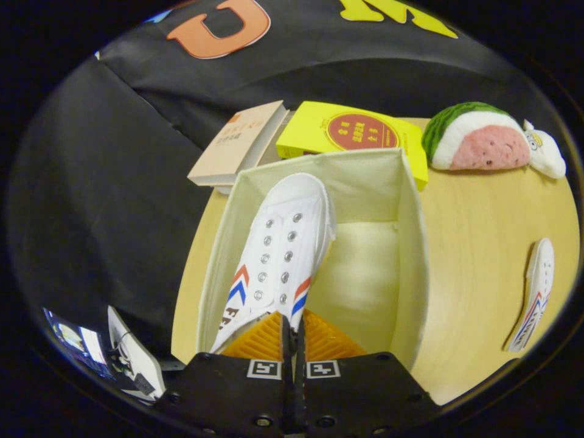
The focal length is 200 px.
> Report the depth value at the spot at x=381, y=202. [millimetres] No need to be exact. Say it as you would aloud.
Two hundred thirty-seven millimetres
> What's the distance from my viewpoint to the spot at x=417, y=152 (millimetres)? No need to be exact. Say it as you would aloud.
Two hundred eighty-four millimetres
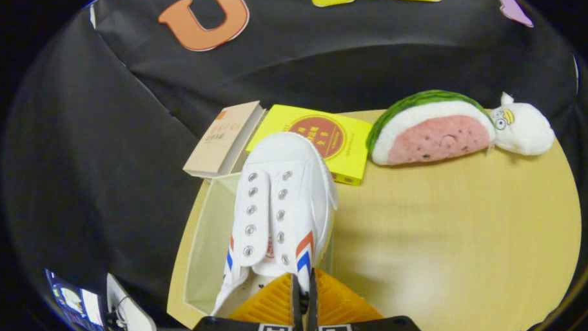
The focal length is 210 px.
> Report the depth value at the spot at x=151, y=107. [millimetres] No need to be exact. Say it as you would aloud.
Six hundred ninety-four millimetres
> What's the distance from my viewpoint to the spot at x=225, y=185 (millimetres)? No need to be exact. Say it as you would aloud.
Three hundred seventy-nine millimetres
